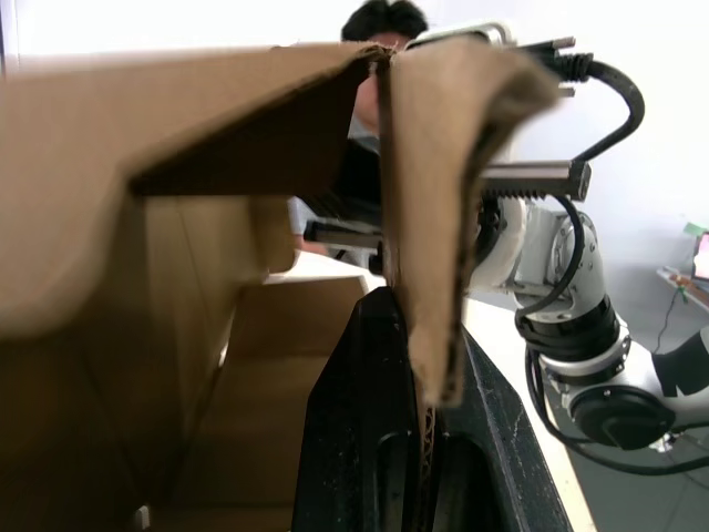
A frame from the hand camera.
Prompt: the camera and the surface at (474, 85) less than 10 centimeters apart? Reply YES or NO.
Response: YES

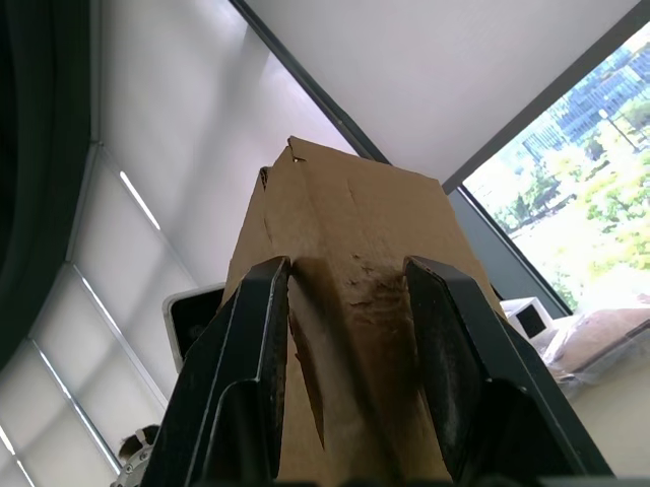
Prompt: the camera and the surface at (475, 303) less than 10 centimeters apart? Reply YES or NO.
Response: YES

